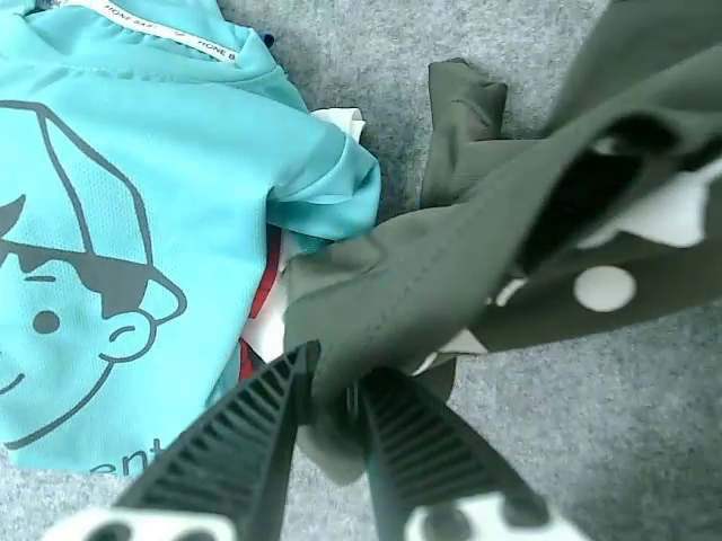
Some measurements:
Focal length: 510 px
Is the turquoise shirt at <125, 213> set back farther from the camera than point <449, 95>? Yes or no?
no

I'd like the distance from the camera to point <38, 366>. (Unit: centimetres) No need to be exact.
Maybe 20 cm.

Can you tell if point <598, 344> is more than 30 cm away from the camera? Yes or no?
no

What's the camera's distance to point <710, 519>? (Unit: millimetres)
Roughly 222 mm.

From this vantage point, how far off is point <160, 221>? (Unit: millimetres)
Its depth is about 195 mm.

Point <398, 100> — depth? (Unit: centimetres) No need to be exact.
That's 27 cm.

